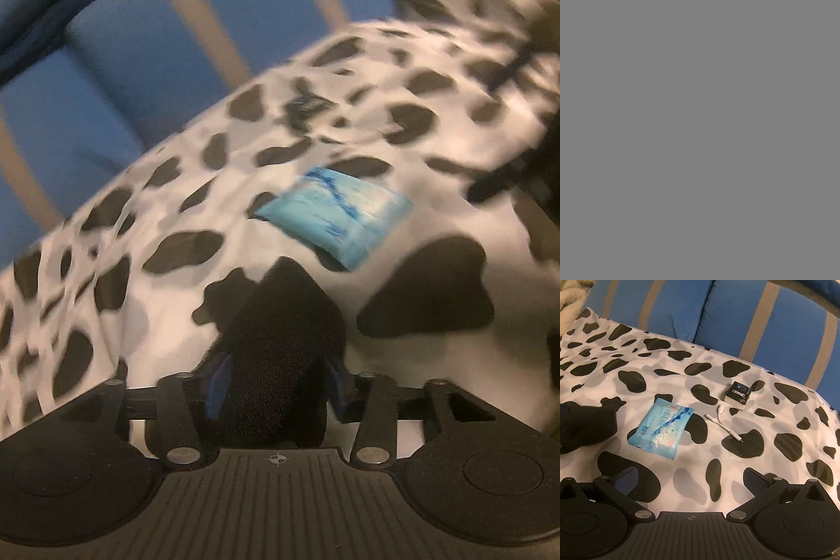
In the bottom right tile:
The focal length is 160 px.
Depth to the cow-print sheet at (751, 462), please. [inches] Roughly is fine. About 10 in.
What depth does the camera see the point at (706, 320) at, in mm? About 455 mm.
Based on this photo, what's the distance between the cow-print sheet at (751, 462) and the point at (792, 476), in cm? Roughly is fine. About 8 cm.
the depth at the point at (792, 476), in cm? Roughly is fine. About 24 cm.
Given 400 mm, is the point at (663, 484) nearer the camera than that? Yep.
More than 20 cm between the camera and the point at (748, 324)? Yep.
